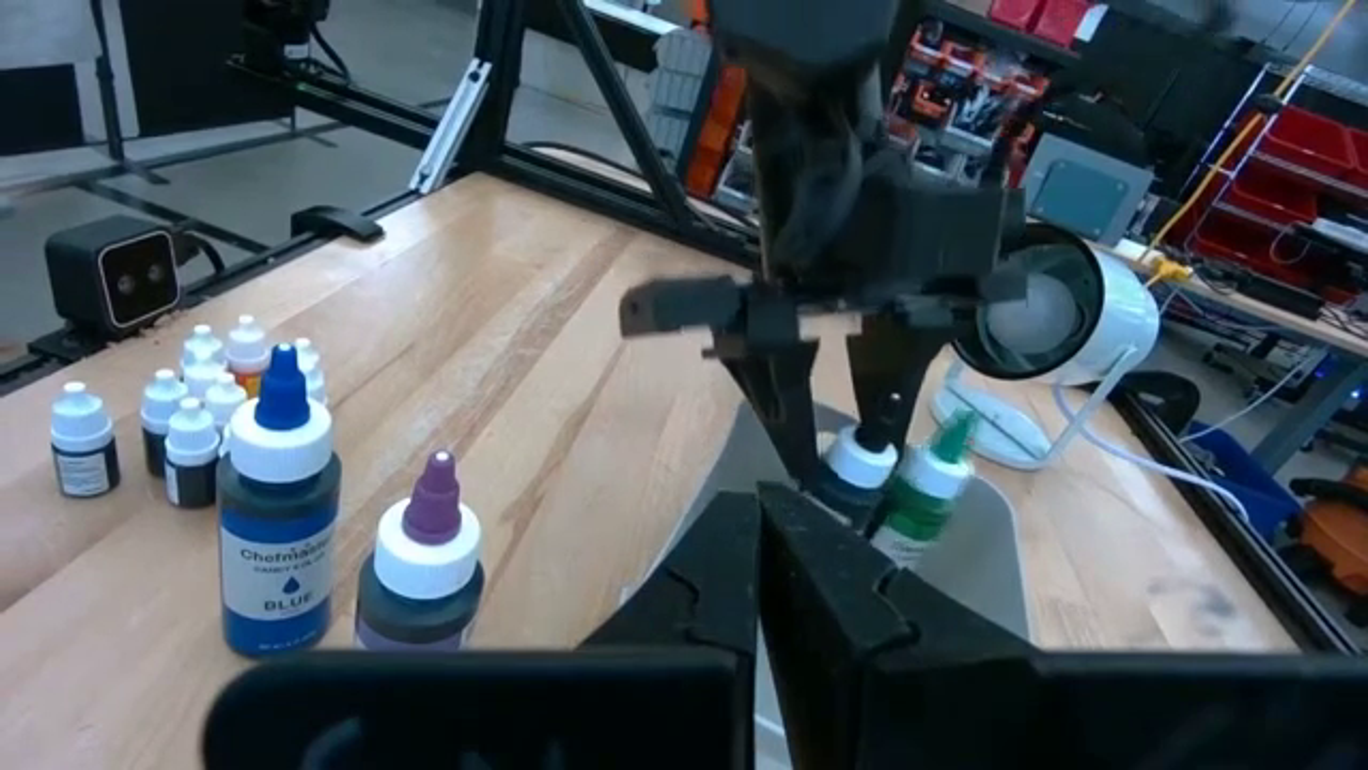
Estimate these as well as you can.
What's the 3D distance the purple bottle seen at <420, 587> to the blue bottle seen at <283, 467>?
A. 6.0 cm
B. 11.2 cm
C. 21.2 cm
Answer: A. 6.0 cm
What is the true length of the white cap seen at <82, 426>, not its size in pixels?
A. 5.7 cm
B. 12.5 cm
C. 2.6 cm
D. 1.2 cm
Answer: C. 2.6 cm
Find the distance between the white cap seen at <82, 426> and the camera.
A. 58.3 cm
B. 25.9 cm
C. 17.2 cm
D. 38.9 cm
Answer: B. 25.9 cm
